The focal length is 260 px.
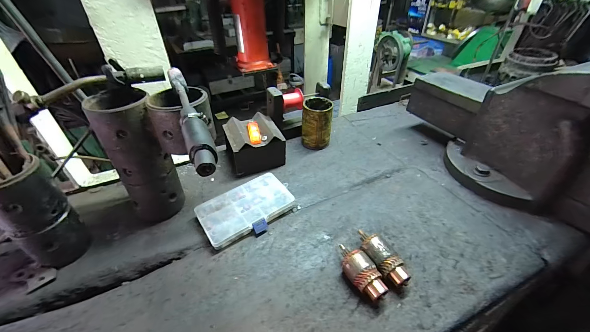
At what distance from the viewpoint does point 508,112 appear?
19.28 inches

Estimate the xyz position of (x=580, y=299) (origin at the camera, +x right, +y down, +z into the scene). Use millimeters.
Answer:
(982, 459, 891)

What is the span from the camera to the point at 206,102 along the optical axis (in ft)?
1.30

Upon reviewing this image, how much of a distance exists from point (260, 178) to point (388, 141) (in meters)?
0.39

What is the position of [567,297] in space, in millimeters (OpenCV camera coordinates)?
(968, 468, 921)

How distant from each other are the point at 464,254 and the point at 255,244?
0.36m

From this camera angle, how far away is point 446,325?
0.36 metres

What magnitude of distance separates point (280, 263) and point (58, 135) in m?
0.48

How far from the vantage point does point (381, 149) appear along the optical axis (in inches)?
27.77

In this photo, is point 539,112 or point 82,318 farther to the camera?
point 539,112

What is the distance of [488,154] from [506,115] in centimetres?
8.8

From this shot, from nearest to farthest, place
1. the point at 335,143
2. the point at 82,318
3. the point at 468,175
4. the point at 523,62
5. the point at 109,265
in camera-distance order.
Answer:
the point at 82,318 < the point at 109,265 < the point at 468,175 < the point at 335,143 < the point at 523,62

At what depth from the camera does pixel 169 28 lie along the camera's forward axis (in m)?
2.31

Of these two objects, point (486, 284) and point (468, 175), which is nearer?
point (486, 284)

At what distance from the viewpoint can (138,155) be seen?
1.363ft

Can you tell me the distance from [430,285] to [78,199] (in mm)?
689

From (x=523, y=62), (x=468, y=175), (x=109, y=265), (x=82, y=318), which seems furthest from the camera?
(x=523, y=62)

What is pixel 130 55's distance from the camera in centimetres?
60.4

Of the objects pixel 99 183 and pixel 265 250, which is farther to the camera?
pixel 99 183

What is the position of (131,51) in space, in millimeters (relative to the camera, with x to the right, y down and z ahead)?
(-378, -265, 599)

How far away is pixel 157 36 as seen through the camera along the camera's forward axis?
0.61 metres

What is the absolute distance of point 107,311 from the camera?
377 mm

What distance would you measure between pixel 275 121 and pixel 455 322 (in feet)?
1.69
